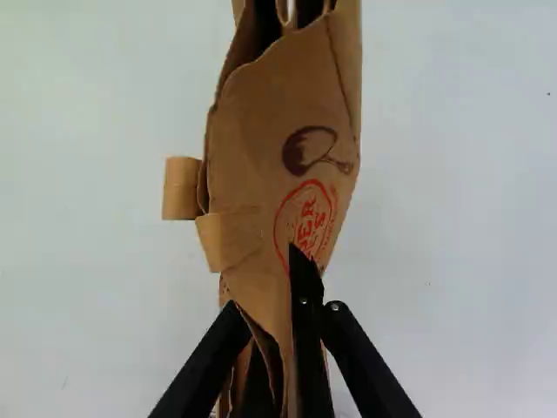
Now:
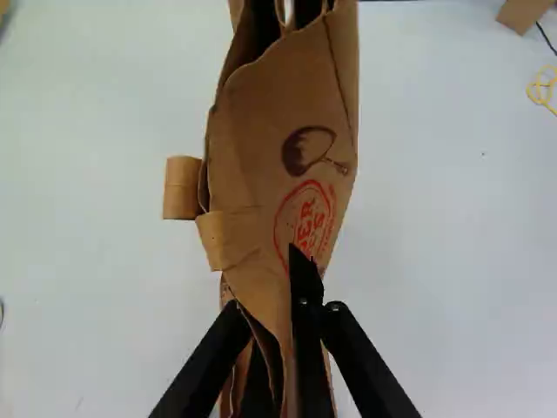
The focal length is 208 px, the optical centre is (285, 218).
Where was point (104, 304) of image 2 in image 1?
[73, 279]
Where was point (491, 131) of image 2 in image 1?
out of view
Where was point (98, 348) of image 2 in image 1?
[75, 328]
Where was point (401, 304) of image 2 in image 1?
[429, 280]
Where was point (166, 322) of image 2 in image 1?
[149, 300]
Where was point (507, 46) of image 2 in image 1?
out of view
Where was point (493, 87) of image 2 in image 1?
out of view
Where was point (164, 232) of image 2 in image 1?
[135, 194]
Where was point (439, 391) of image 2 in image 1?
[462, 374]
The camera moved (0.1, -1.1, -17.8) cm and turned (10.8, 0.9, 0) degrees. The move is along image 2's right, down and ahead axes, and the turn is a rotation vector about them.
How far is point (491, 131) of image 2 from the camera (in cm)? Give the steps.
Match in image 1: out of view, so can't triangulate
Depth by eye ≈ 96.2 cm
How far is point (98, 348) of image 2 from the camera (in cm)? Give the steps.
Match in image 1: (75, 328)
Lens distortion: too large to triangulate
Depth by eye ≈ 71.2 cm
